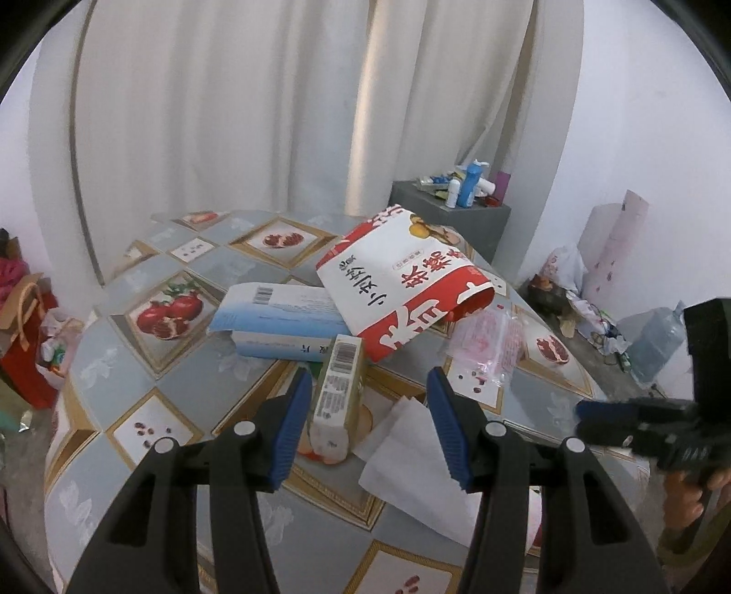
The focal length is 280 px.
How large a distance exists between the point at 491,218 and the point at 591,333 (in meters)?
0.816

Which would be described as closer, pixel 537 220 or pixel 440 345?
pixel 440 345

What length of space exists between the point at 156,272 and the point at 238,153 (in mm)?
699

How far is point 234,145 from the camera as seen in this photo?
773mm

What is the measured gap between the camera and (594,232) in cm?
125.0

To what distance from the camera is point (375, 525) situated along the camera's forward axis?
14.8cm

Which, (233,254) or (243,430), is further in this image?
(233,254)

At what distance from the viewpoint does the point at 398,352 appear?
0.278 meters

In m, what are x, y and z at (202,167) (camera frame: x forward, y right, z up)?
(0.768, -0.563, 0.478)

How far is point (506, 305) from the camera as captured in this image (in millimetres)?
377

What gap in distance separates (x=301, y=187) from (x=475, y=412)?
1085 mm

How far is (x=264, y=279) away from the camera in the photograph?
338mm

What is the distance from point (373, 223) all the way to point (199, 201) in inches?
33.70

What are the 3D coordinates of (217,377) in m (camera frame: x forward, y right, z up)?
(0.219, -0.130, -0.062)

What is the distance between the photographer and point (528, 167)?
1.131 meters

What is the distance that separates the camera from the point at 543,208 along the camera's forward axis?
3.678ft

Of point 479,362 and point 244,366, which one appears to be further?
point 479,362
